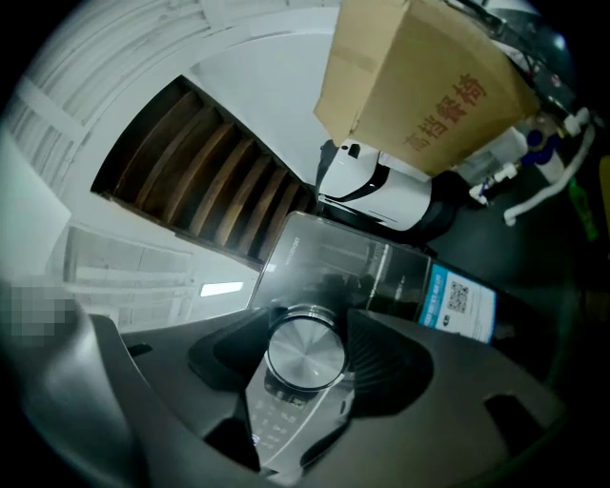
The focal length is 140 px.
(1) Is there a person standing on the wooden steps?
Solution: No, nobody is there.
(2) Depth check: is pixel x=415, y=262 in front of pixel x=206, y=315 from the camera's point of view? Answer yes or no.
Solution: Yes.
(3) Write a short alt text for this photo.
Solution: Fisheye view of a gripper over an appliance with a round silver knob, with a cardboard box nearby.
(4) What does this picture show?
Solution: A dark gripper is positioned around a silver knob on a countertop appliance, with a white and black device, a cardboard box with red Chinese writing and a brown slatted structure in the background.
